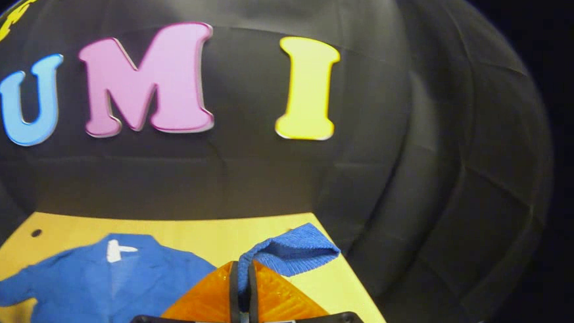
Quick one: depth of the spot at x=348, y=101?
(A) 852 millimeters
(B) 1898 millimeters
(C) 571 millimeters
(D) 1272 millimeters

(C) 571 millimeters

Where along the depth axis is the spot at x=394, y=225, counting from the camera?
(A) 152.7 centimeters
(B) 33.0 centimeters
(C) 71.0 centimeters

(C) 71.0 centimeters

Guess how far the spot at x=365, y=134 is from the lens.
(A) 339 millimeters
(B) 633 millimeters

(B) 633 millimeters

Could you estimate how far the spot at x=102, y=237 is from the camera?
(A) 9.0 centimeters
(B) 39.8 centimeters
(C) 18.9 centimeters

(B) 39.8 centimeters

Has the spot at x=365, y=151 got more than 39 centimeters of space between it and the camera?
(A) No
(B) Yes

(B) Yes

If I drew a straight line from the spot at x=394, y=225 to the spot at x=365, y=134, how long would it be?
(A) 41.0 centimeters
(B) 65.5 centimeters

(A) 41.0 centimeters

